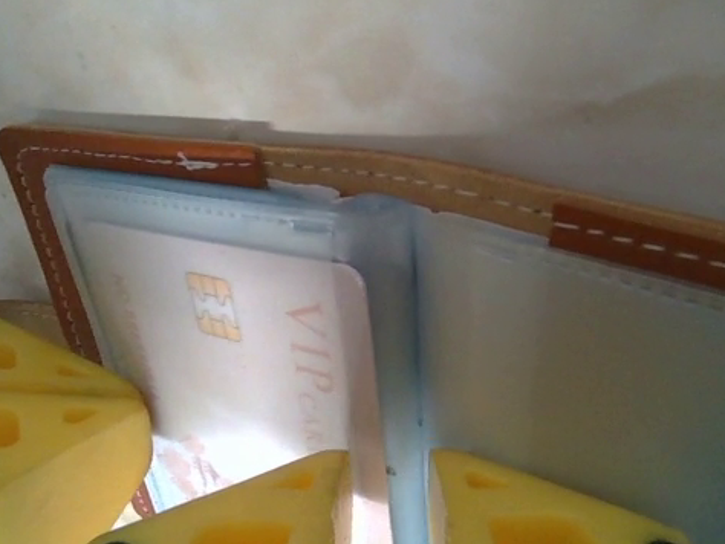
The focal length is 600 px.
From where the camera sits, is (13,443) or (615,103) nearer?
(615,103)

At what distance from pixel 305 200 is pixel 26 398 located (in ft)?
0.197

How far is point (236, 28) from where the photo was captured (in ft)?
0.269

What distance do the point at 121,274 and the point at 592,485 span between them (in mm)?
79

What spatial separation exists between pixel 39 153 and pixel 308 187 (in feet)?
0.182

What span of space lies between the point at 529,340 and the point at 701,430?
0.070 ft

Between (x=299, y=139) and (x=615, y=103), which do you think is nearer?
(x=615, y=103)

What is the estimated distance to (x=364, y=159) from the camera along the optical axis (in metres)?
0.081

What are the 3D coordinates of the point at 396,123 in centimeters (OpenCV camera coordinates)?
(0.5, -2.0, 7.8)

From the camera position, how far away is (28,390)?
10.5 cm

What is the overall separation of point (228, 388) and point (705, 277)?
72 millimetres

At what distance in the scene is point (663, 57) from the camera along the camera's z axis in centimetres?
6.1

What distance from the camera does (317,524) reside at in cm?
6.9

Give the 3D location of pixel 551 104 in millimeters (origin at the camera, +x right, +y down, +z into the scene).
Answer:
(22, -19, 68)

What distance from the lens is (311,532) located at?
0.221 feet

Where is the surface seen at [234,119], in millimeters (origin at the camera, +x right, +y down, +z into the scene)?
(-19, -23, 90)

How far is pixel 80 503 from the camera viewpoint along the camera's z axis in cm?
9.9

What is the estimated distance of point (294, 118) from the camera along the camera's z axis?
0.085 metres

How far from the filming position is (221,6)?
0.081m

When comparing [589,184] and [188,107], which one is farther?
[188,107]

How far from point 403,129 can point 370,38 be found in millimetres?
12
